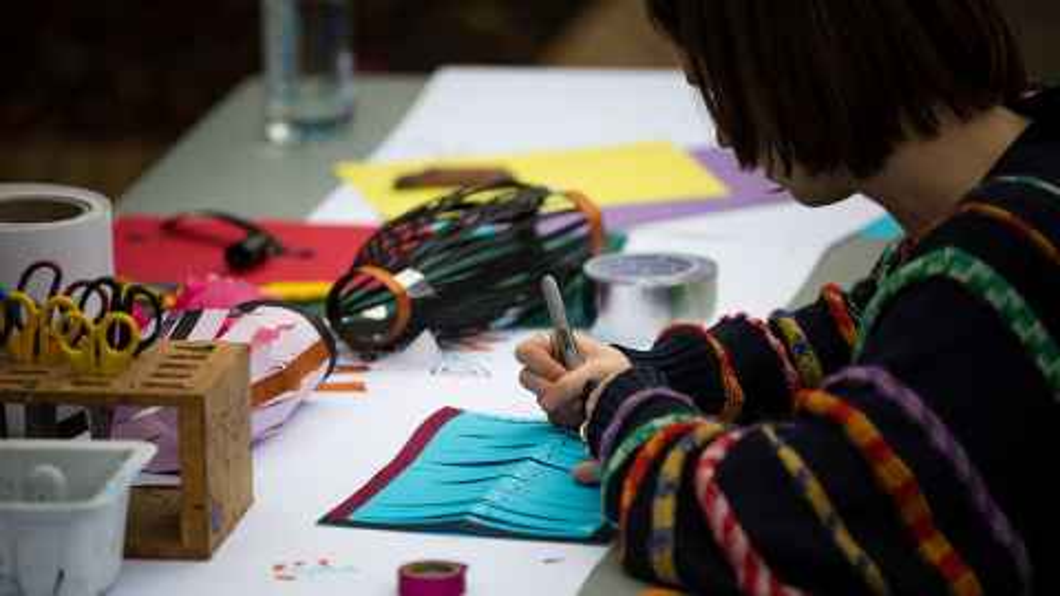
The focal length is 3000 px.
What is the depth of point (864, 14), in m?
2.064
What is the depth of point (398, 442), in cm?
232.1
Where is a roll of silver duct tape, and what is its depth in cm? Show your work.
Location: (650, 294)
Endpoints: (597, 303), (716, 281)
Apparent size = √((716 - 597)² + (303 - 281)²) = 121 px
Real size ≈ 10.5 cm
Distance = focal length × real size / apparent size = 3000 × 10.5 / 121 = 260.3 cm
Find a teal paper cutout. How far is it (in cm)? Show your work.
Location: (491, 484)
Endpoints: (341, 522), (595, 486)
Apparent size = √((595 - 341)² + (522 - 486)²) = 257 px
Real size ≈ 19.0 cm
Distance = focal length × real size / apparent size = 3000 × 19.0 / 257 = 221.8 cm
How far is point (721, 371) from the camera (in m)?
2.324
